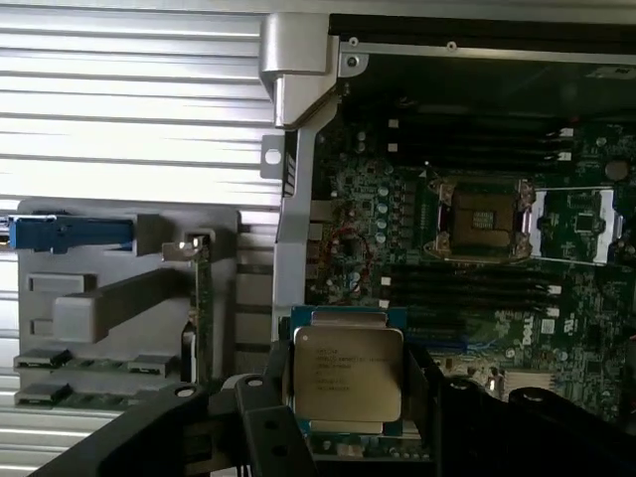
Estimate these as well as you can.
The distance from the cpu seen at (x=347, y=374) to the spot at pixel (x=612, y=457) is 8 cm.
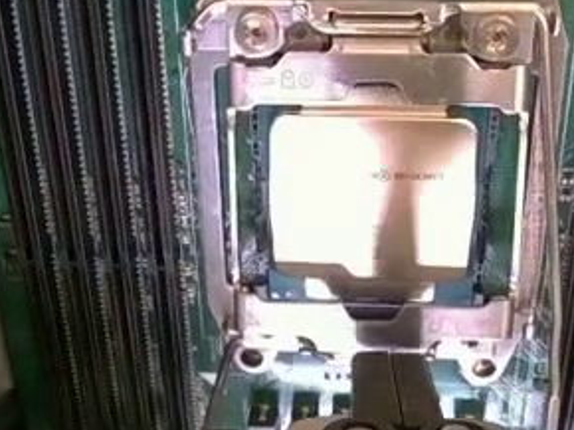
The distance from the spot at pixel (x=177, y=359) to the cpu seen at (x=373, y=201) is 7 cm.
